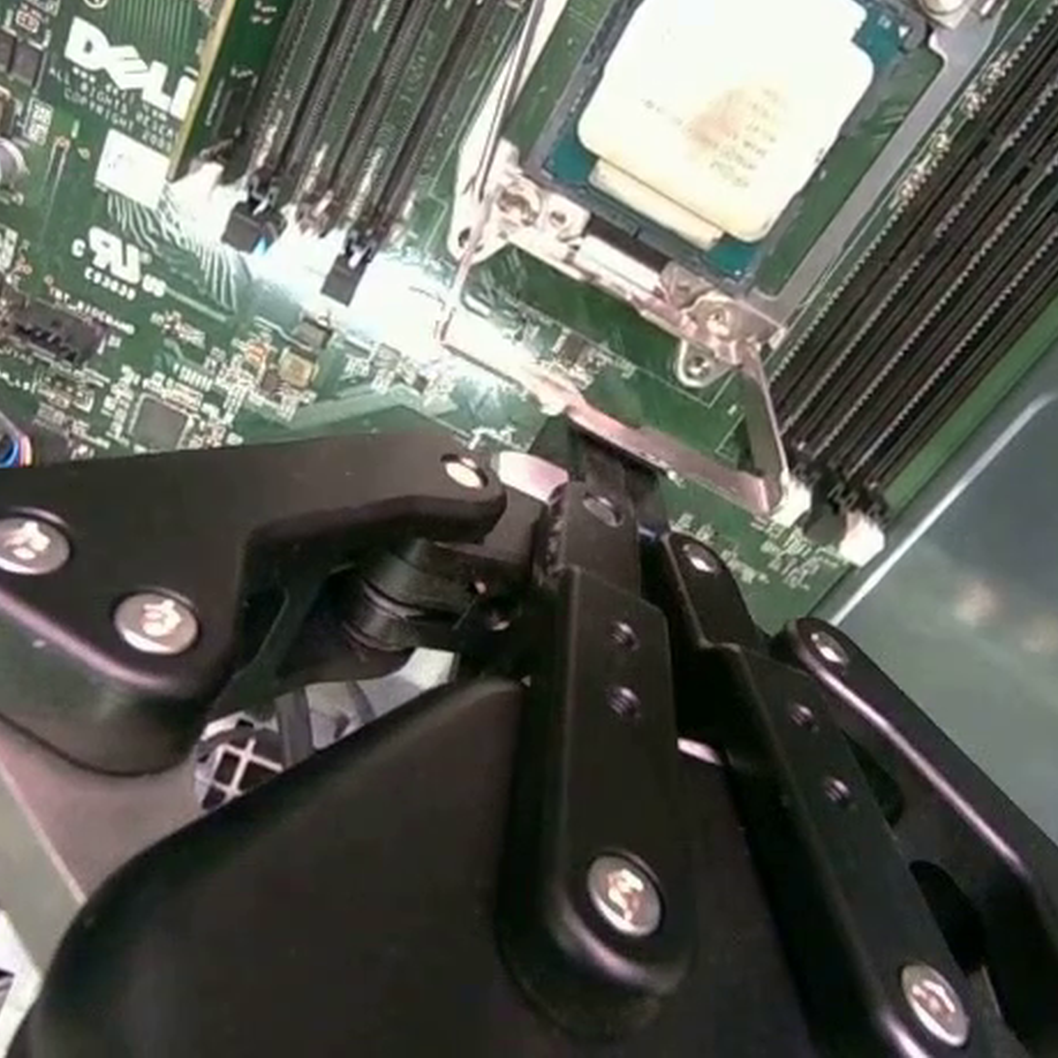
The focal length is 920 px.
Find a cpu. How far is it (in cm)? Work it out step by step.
Pixel: (750, 79)
Opposite edges: (625, 30), (827, 151)
Span in the image = sqrt((827 - 625)**2 + (151 - 30)**2) = 235 px
Real span ~ 4.4 cm
Depth = focal length * real span / span in the image = 920 * 4.4 / 235 = 17.2 cm
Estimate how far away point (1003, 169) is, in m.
0.176
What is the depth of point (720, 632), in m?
0.119
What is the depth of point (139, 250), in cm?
19.3
